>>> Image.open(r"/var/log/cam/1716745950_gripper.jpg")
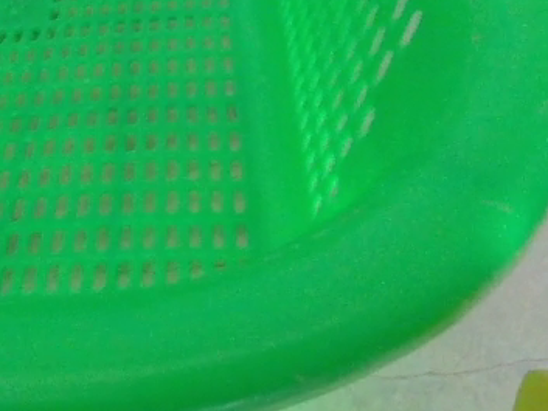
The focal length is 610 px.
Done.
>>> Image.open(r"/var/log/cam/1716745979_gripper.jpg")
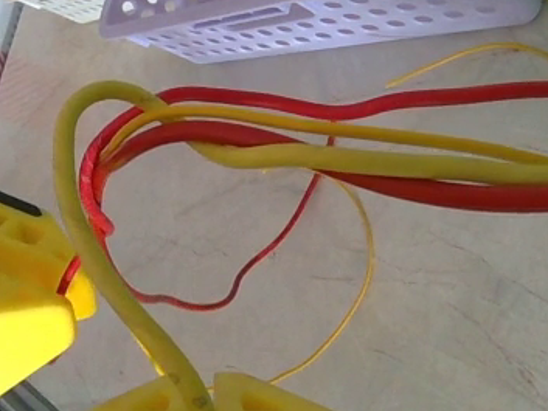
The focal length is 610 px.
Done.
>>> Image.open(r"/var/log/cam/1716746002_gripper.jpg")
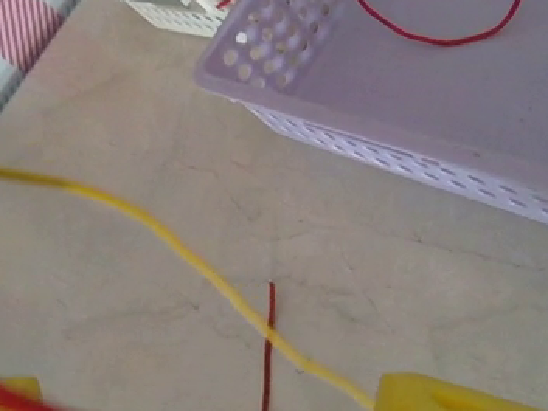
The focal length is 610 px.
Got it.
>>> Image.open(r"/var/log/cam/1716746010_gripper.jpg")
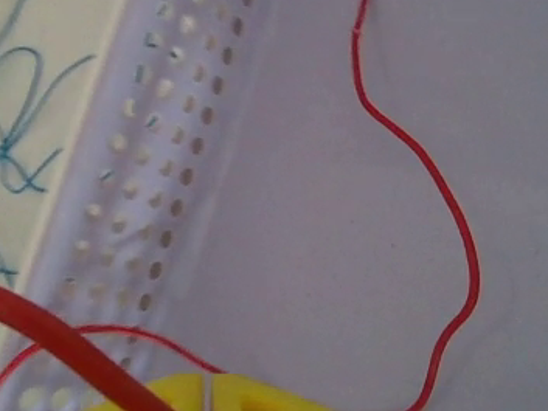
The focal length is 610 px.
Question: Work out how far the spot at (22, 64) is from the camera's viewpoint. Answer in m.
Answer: Depth: 0.379 meters.

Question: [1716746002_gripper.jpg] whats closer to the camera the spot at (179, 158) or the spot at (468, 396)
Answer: The spot at (468, 396) is the nearer one.

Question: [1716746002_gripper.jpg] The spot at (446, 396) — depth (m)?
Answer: The spot at (446, 396) sits about 0.086 meters away.

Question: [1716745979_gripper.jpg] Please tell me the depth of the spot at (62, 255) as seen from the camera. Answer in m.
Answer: 0.183 meters or so.

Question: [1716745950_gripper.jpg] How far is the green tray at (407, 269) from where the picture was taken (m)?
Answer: The depth is 0.069 meters.

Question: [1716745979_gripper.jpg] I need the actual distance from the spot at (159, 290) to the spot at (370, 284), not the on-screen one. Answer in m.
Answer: Estimated: 0.165 meters.

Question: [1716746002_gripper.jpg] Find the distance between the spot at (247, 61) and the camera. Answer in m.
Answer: Estimated at 0.385 meters.

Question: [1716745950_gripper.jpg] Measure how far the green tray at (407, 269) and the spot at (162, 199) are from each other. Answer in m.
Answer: I'd say 0.123 meters.

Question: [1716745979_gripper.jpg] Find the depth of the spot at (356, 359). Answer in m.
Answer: I'd say 0.300 meters.

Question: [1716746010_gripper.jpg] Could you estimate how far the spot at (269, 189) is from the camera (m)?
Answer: About 0.273 meters from the camera.

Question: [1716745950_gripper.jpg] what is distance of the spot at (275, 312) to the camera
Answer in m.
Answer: I'd estimate 0.065 meters.

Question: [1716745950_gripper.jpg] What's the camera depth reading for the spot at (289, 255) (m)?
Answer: Its depth is about 0.069 meters.

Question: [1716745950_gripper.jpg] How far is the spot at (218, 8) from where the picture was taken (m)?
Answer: Estimated at 0.231 meters.

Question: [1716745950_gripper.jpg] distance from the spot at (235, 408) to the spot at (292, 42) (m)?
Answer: ~0.156 meters

